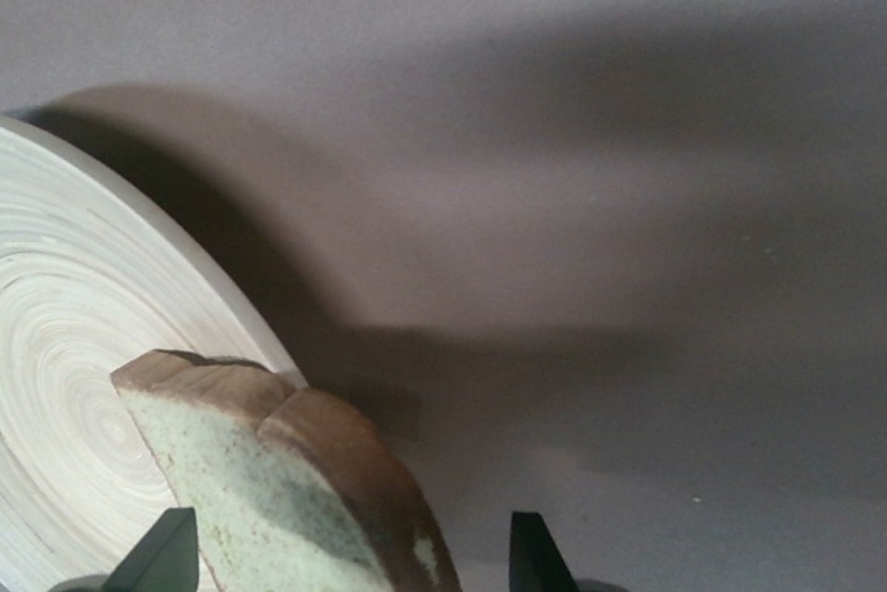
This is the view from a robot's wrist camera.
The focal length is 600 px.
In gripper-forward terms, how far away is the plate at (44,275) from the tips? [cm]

9.5

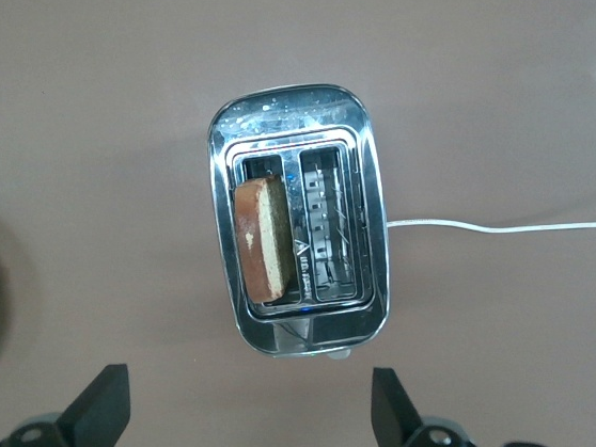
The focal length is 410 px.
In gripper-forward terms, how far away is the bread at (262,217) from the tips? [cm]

17.9

